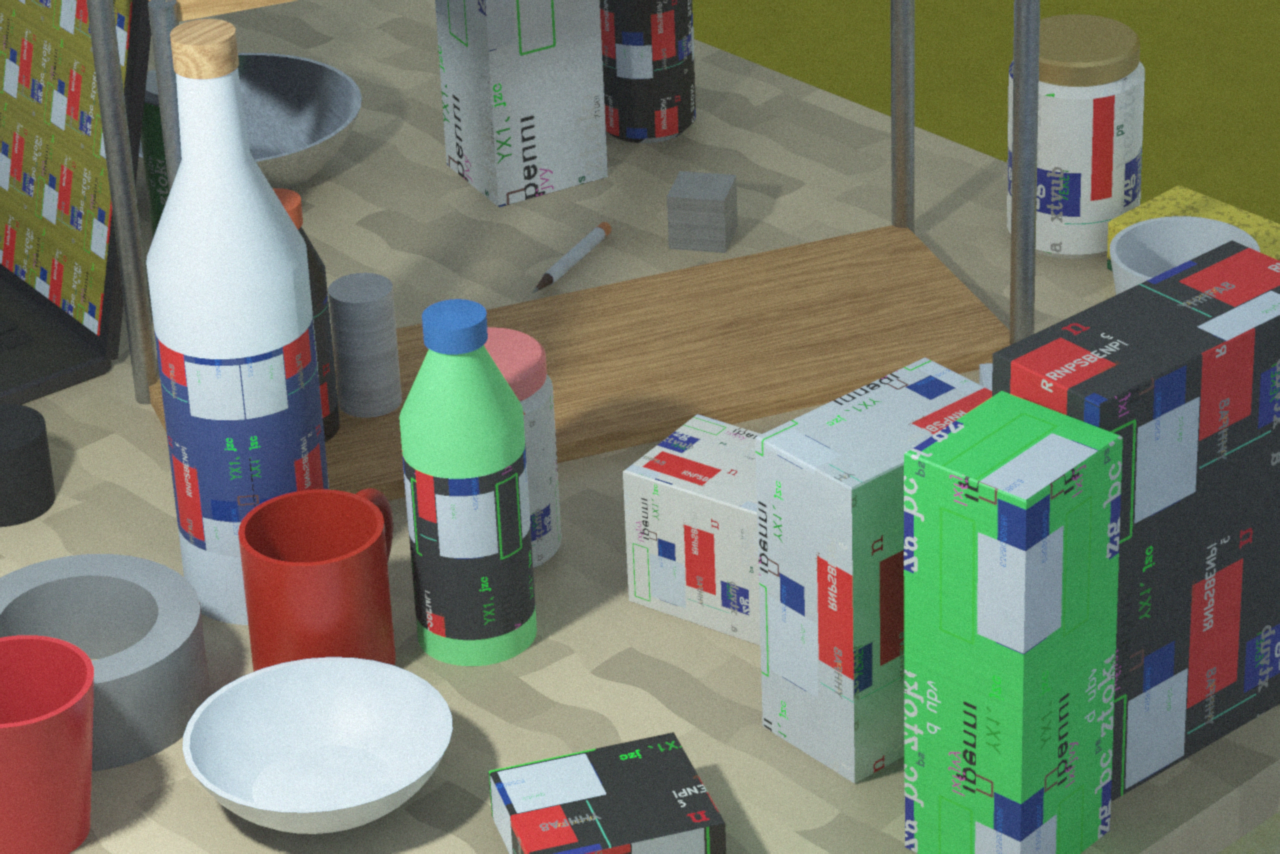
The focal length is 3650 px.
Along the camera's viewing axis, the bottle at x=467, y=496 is 5.6 feet out.
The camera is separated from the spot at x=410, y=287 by 6.9 feet.
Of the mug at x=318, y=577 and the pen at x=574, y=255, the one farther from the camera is the pen.
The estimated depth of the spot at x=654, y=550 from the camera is 5.8 feet.
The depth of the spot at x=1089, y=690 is 5.2 feet.
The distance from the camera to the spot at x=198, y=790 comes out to 5.5 feet.
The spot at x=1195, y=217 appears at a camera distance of 6.5 feet.
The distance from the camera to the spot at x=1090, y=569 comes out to 5.1 feet.
